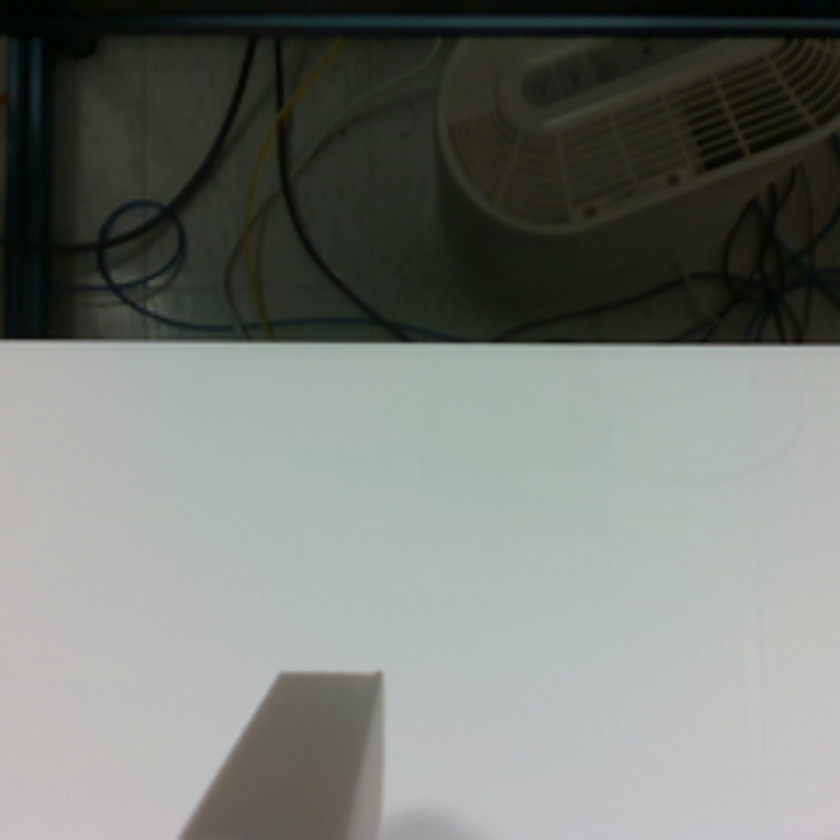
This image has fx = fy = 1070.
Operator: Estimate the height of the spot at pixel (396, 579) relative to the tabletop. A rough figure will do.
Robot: 0 inches.
